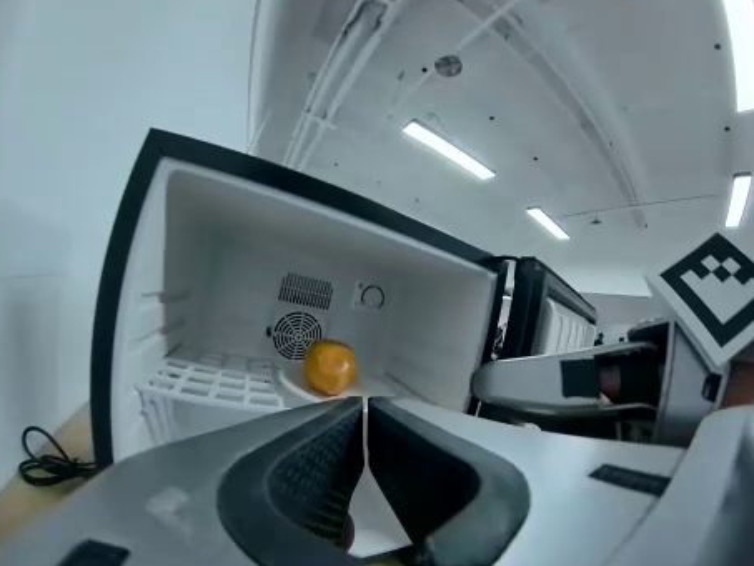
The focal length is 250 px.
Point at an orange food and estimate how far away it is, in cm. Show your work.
Pixel: (332, 367)
Opposite edges: (302, 367), (357, 367)
Apparent size = 357 - 302 = 55 px
Actual size ≈ 6.3 cm
Distance from the camera = focal length · actual size / apparent size = 250 · 6.3 / 55 = 28.6 cm
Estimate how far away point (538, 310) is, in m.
0.25
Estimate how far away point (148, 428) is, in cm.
19.9
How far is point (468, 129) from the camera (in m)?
2.59
